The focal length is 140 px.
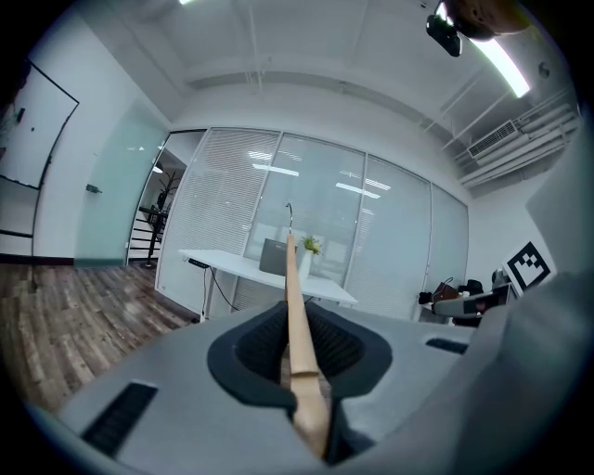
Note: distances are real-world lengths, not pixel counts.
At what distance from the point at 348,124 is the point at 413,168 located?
1141 mm

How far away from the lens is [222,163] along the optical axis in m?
1.514

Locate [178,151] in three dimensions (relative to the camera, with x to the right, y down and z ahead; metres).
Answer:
(-1.854, -1.307, 1.618)

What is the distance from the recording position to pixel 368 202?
1503 mm

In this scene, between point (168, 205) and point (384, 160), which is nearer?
point (384, 160)

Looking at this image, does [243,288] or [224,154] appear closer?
[243,288]

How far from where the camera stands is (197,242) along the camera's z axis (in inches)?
54.39

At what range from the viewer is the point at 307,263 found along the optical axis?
1.098m

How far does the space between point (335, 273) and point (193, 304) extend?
64.17 inches

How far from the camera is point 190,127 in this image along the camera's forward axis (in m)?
1.561

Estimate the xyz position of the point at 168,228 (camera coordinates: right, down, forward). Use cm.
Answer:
(-159.5, -7.5, 138.5)

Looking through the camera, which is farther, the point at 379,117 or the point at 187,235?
the point at 379,117

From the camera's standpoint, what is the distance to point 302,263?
109.7cm

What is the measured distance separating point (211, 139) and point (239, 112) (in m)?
0.597

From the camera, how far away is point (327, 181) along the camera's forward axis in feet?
4.972

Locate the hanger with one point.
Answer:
(293, 298)

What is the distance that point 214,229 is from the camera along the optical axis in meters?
1.408

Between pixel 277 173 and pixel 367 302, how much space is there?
176.7 cm
